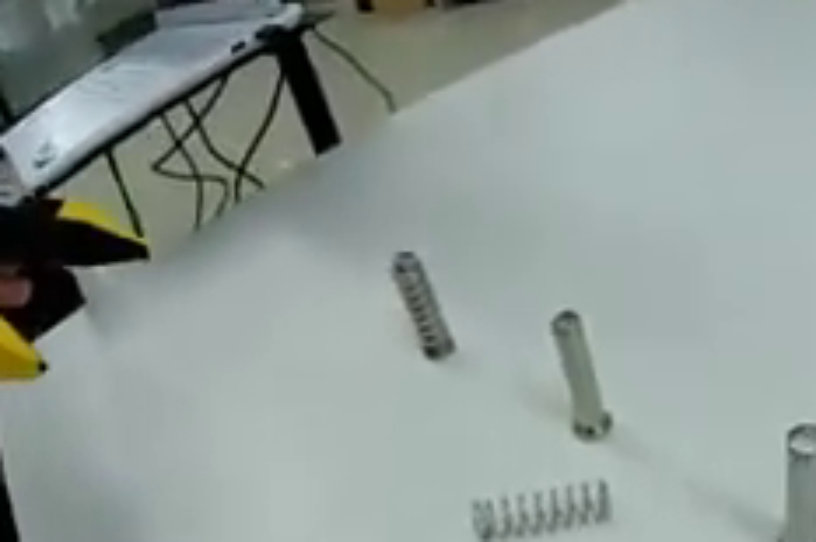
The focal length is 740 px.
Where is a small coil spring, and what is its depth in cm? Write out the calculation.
Pixel: (565, 505)
Edges: (473, 522), (611, 500)
Apparent size = √((611 − 473)² + (522 − 500)²) = 140 px
True size ≈ 5.5 cm
Depth = focal length × true size ÷ apparent size = 740 × 5.5 ÷ 140 = 29.1 cm
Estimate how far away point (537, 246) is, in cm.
44.4
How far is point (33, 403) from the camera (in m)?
0.46
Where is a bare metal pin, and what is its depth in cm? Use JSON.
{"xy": [590, 410], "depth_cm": 30.0}
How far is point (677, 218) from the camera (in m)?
0.43
